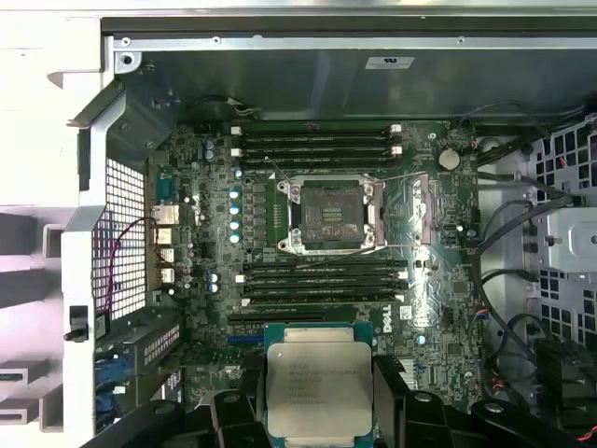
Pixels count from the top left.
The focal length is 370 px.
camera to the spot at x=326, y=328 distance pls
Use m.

0.153

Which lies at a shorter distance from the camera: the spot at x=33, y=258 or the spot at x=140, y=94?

spot at x=140, y=94

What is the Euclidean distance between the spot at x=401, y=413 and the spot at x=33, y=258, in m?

0.385

